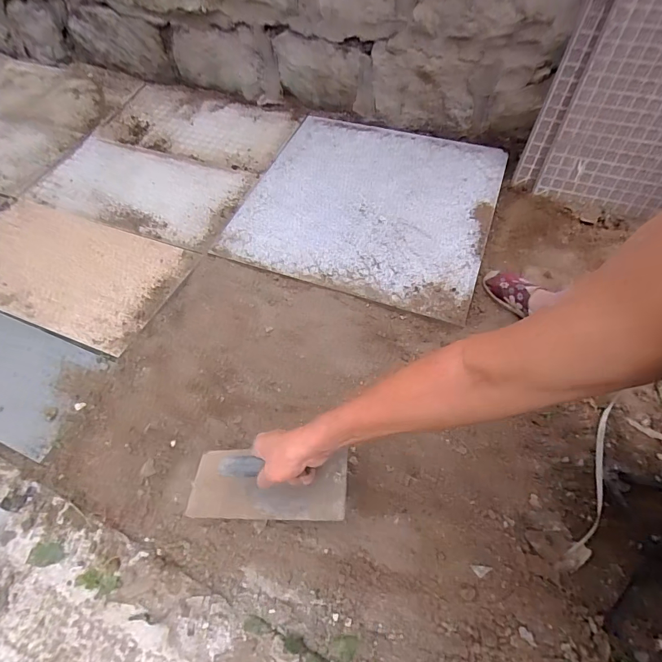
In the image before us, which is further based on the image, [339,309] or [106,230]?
[106,230]

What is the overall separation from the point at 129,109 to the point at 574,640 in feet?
5.765

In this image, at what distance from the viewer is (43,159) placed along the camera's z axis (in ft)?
3.856

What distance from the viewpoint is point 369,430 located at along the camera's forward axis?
1.373 ft

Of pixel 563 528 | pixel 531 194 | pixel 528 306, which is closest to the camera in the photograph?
pixel 563 528

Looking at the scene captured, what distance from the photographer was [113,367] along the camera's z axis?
75.1cm

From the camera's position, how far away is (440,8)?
0.934 metres

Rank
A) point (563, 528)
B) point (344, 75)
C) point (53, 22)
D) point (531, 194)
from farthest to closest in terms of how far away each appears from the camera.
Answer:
point (53, 22)
point (344, 75)
point (531, 194)
point (563, 528)

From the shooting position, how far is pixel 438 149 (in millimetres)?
1133

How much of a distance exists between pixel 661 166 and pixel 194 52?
4.487ft

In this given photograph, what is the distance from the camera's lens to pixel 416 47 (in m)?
1.016

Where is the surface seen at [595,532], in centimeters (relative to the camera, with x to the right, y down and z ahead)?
(39.9, 30.3, 57.3)

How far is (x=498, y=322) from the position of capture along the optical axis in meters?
0.799

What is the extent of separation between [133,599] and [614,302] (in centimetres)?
66.6

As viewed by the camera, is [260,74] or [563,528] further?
[260,74]

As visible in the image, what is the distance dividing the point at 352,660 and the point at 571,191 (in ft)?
3.623

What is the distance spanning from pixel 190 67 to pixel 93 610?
1.505 metres

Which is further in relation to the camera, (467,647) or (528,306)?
(528,306)

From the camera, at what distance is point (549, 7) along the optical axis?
0.907 m

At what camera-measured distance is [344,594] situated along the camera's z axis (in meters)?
0.537

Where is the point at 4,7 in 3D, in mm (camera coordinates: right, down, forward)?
(-1225, -1214, 1427)

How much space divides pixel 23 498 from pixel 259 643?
44.1 centimetres

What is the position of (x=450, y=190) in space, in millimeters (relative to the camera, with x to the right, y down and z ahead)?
(318, -375, 1014)
